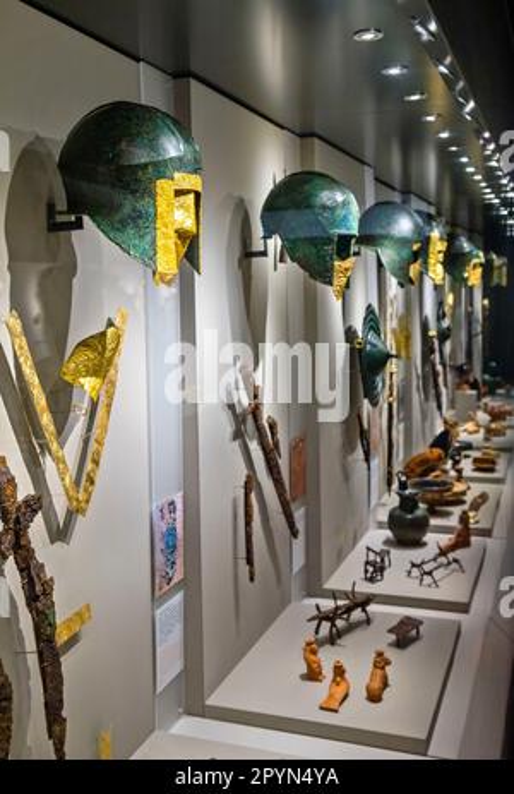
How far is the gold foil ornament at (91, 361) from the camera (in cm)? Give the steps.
Opposite edges: (110, 320), (81, 389)
Actual size: about 20.3 cm
Size in the image = sqrt((110 - 81)^2 + (389 - 320)^2) = 75 px
Focal length: about 910 px
Distance = focal length * actual size / size in the image = 910 * 20.3 / 75 = 246.3 cm
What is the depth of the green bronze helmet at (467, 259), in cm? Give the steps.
Opposite edges: (464, 234), (464, 283)
Actual size: about 28.8 cm
Size in the image = 283 - 234 = 49 px
Distance = focal length * actual size / size in the image = 910 * 28.8 / 49 = 534.9 cm
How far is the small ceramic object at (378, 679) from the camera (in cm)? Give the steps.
Opposite edges: (384, 651), (371, 703)
Actual size: about 19.6 cm
Size in the image = sqrt((384 - 371)^2 + (703 - 651)^2) = 54 px
Distance = focal length * actual size / size in the image = 910 * 19.6 / 54 = 330.3 cm
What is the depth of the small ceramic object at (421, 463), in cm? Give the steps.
Opposite edges: (404, 474), (443, 452)
Actual size: about 31.0 cm
Size in the image = sqrt((443 - 404)^2 + (474 - 452)^2) = 45 px
Distance = focal length * actual size / size in the image = 910 * 31.0 / 45 = 626.9 cm
